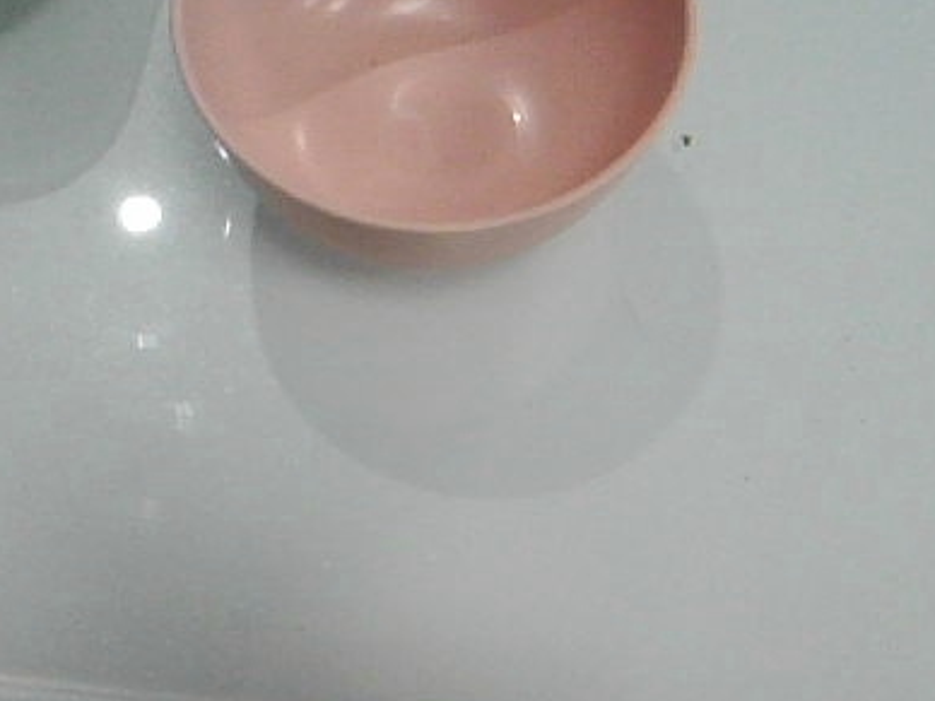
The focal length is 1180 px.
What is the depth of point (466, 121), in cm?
34.1
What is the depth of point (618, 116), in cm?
31.5
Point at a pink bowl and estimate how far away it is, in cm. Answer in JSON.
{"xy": [430, 99], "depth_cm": 34.7}
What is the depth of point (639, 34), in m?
0.311
